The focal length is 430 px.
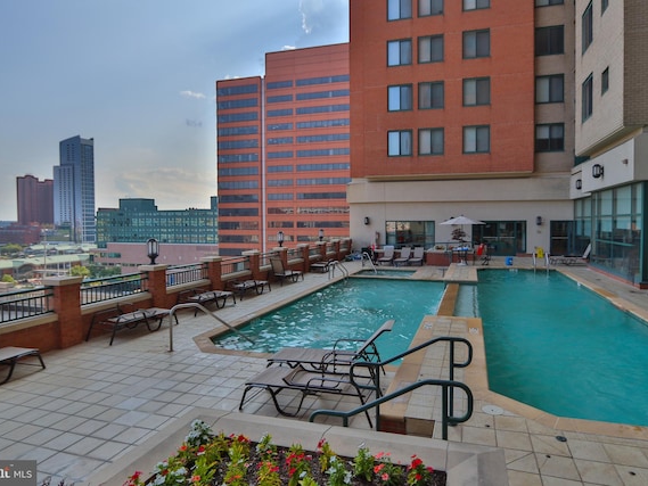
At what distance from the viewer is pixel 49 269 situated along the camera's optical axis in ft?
138

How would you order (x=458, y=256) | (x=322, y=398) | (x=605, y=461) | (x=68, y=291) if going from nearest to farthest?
(x=605, y=461), (x=322, y=398), (x=68, y=291), (x=458, y=256)

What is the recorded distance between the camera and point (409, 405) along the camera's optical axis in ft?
16.8

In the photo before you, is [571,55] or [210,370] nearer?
[210,370]

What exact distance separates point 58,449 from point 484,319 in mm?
9902

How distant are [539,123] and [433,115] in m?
5.94

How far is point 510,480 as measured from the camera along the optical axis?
3.51m

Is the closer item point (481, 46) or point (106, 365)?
point (106, 365)

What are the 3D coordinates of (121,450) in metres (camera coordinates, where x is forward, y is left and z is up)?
(4.53, 2.14, -2.18)

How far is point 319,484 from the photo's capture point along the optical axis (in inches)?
127

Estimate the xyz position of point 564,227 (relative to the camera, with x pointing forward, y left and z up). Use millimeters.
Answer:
(24805, -13803, 916)

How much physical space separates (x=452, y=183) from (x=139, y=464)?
81.7ft

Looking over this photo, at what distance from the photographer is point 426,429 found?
4727 millimetres

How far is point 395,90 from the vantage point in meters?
25.9

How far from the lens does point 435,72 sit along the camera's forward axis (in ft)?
82.2

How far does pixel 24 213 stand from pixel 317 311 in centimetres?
8685

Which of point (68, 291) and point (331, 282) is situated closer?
point (68, 291)

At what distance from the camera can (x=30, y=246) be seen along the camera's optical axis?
47434mm

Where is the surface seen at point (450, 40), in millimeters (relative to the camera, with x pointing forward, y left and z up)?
(24779, -7261, 11645)

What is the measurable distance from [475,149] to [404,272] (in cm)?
968

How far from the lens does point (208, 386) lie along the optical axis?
629cm

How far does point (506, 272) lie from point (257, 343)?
1406 centimetres

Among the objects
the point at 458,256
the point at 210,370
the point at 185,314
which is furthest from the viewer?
the point at 458,256
